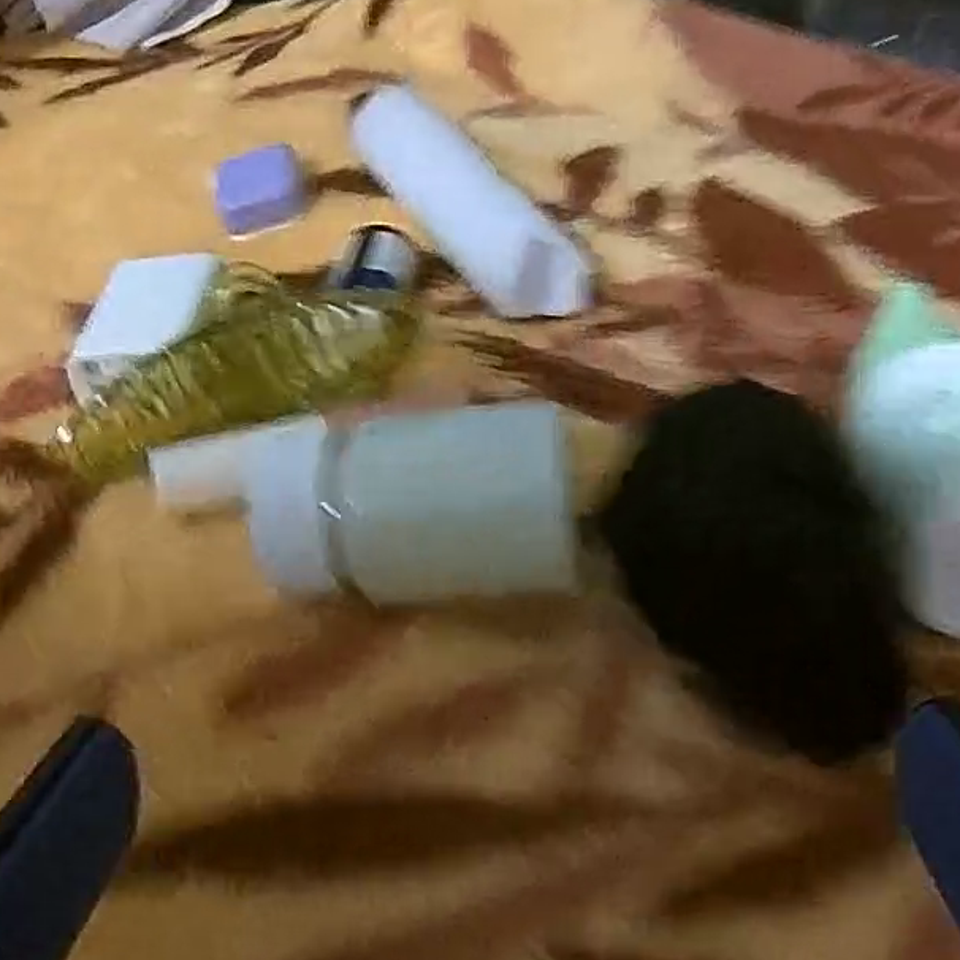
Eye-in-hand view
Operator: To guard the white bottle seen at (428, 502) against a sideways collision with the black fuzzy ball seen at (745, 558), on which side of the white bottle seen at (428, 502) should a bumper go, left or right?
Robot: right
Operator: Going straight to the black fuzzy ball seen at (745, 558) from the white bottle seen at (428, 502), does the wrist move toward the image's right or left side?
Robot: right
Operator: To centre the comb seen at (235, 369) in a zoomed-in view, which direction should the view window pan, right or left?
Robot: left
